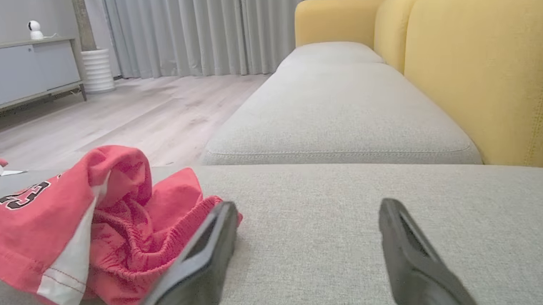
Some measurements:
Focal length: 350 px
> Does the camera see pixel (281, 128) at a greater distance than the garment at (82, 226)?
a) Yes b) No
a
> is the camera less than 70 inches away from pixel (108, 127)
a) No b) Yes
a
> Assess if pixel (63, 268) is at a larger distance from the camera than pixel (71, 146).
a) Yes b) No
b
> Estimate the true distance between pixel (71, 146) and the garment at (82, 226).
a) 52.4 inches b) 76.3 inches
b
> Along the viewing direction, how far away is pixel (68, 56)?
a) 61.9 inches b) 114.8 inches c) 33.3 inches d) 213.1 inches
b
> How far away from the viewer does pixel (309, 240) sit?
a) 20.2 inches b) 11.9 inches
b
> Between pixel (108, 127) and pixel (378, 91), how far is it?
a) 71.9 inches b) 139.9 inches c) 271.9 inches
a
